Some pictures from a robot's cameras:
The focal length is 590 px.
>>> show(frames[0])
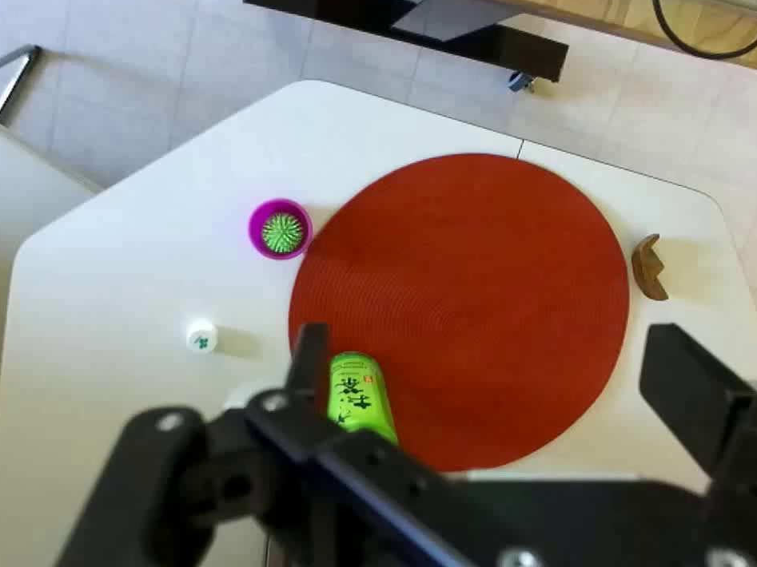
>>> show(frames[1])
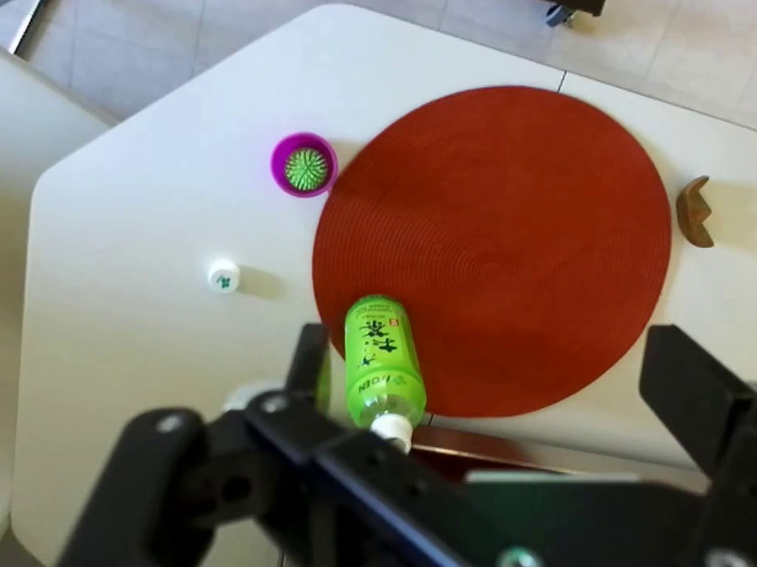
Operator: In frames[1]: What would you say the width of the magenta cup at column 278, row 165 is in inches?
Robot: 2.4 in
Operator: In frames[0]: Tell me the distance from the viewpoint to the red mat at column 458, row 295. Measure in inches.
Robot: 24.1 in
